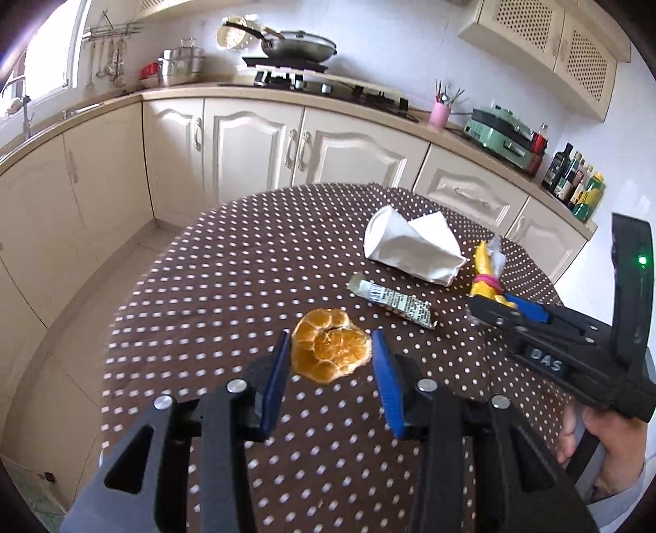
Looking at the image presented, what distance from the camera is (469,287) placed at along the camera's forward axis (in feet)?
0.809

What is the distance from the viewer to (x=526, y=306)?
0.563ft

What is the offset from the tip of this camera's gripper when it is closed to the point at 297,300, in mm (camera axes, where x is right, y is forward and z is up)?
(-25, 60, 14)

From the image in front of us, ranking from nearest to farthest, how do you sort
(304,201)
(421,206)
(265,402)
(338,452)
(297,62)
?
(265,402), (338,452), (304,201), (421,206), (297,62)

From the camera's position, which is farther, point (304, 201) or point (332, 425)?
point (304, 201)

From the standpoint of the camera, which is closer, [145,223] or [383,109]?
[383,109]

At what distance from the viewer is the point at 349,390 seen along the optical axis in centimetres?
14.7

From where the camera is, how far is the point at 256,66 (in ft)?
2.348

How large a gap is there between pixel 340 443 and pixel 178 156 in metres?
1.180

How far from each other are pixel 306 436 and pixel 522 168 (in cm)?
107.0

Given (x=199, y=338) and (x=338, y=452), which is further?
(x=199, y=338)

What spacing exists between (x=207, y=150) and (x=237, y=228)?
849 millimetres

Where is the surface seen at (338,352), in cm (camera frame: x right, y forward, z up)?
(0.4, 11.7, -3.8)

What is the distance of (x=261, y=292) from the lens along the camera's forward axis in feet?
0.620

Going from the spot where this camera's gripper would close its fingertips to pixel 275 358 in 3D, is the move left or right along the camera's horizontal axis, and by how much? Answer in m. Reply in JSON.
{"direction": "left", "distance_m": 0.022}

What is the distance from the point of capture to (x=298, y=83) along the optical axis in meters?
0.703

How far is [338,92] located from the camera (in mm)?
809

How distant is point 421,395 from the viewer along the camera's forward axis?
74 mm

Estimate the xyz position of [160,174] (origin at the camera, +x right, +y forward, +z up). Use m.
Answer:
(-0.832, 0.958, 0.484)

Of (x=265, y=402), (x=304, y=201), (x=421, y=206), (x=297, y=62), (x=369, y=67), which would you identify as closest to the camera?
(x=265, y=402)

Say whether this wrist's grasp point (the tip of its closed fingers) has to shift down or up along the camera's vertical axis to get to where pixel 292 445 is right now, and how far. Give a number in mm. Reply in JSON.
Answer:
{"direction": "down", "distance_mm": 59}

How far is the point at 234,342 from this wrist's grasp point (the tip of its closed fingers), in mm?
68

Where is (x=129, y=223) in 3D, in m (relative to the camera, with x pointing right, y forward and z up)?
(-1.022, 0.964, 0.256)

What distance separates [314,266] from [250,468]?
0.167 m

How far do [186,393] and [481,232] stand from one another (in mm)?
437

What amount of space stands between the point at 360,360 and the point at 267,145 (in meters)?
0.865

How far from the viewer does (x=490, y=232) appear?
37.1cm
